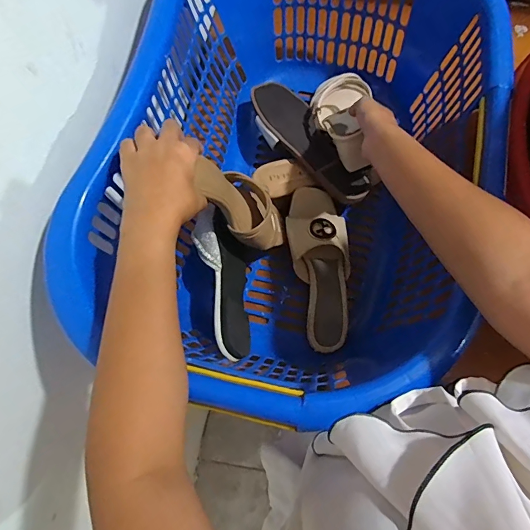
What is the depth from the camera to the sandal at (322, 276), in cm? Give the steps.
Edge pixels: (305, 186), (338, 350)
Actual size parallel to the image plane ≈ 22.8 cm
Size in pixels = √((338 − 305)² + (350 − 186)²) = 167 px
Focal length ≈ 390 px
Depth = focal length × actual size / size in pixels = 390 × 22.8 / 167 = 53.2 cm
